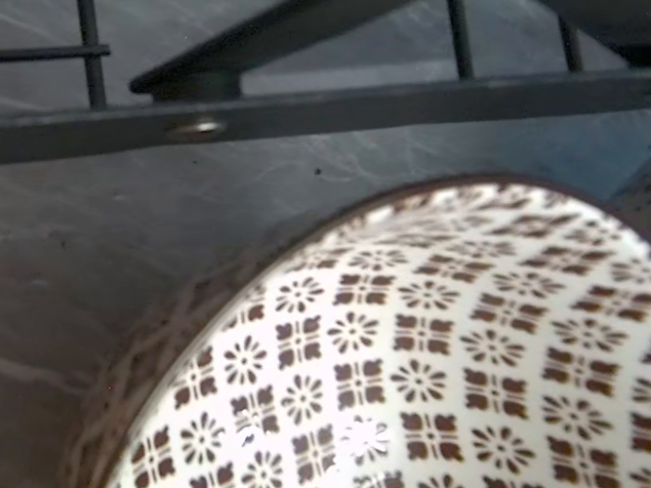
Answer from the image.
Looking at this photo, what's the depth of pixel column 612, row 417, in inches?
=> Close to 5.9 inches.
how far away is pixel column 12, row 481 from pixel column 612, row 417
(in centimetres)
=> Roughly 11.1 centimetres.
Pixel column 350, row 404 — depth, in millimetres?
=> Depth: 151 millimetres.
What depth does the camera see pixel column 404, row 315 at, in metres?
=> 0.145 metres from the camera.
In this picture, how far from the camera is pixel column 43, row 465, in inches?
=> Looks like 5.2 inches.
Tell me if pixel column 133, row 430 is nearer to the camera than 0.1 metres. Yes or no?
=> yes
